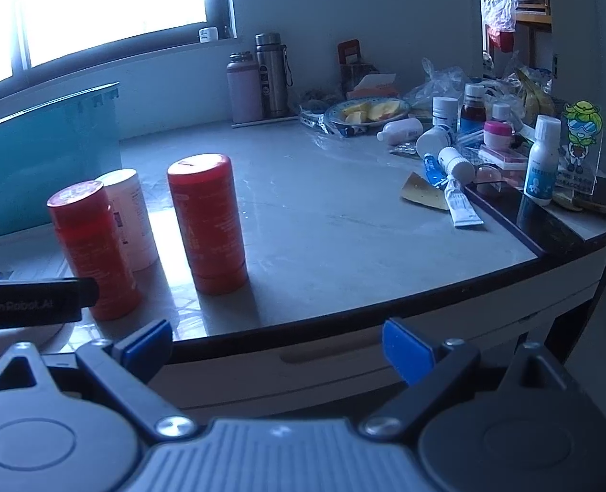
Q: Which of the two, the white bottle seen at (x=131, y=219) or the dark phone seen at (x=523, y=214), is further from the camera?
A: the dark phone
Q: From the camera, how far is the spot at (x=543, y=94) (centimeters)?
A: roughly 59.8 cm
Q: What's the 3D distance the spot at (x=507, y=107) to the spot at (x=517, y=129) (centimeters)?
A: roughly 5.7 cm
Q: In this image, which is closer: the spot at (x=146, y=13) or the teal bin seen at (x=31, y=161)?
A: the teal bin seen at (x=31, y=161)
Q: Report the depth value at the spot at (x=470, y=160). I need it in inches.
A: roughly 18.4 in
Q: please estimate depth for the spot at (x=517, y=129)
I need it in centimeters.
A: roughly 50.9 cm
